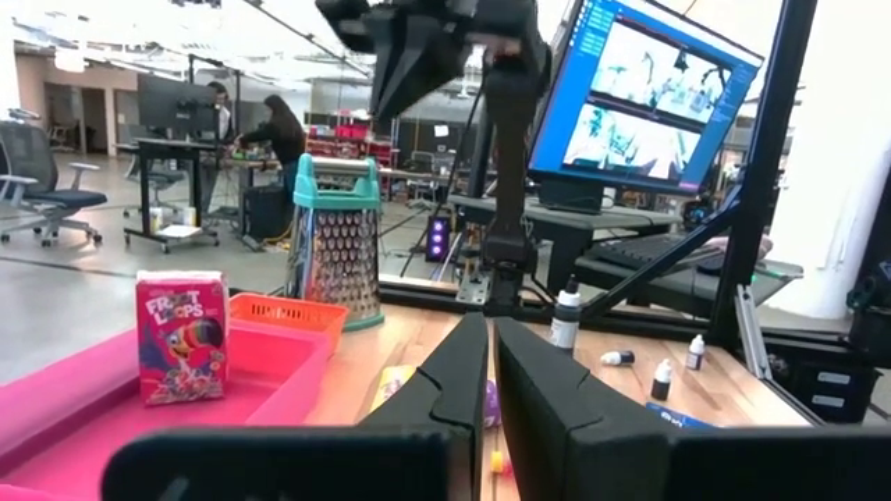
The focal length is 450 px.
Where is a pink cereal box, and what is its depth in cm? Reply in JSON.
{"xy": [181, 297], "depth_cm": 39.6}
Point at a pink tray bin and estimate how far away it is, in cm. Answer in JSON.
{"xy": [75, 415], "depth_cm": 36.7}
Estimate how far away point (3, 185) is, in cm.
308.2
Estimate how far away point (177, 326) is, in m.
0.398
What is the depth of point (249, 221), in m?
3.530
